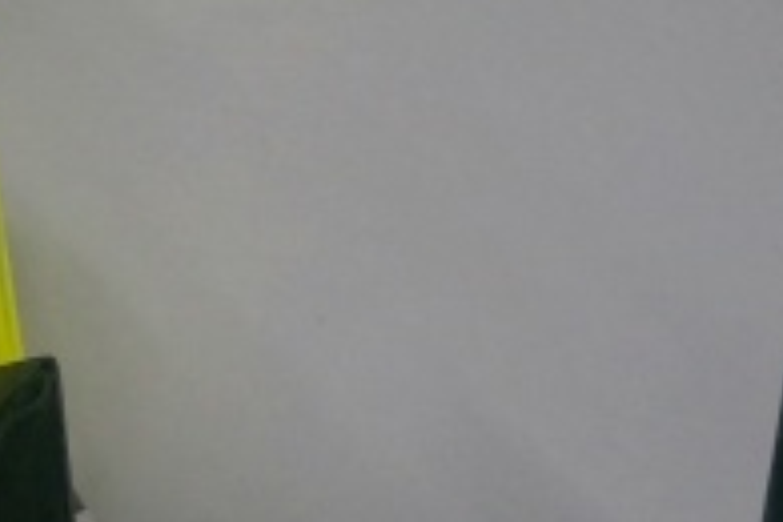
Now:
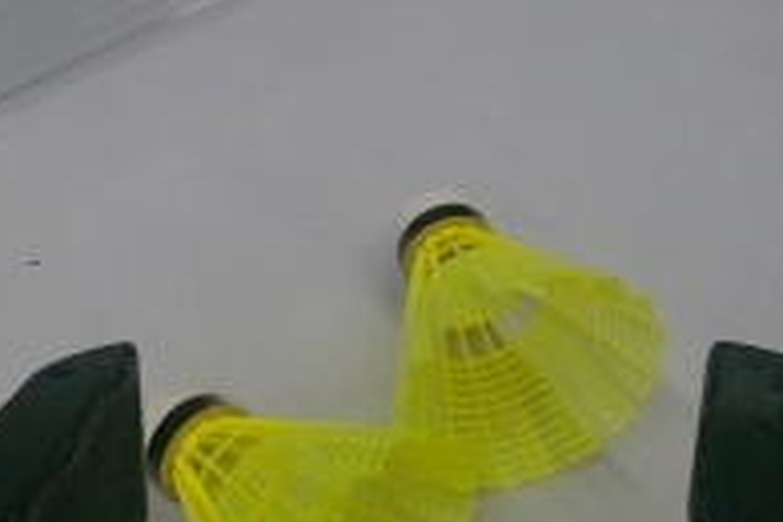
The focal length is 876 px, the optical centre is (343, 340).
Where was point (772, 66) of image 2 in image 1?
out of view
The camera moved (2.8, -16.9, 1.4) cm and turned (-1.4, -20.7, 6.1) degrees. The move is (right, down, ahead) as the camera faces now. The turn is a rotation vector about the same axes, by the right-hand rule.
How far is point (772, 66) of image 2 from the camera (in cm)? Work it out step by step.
In image 1: out of view, so can't triangulate
Depth by eye ≈ 29.5 cm
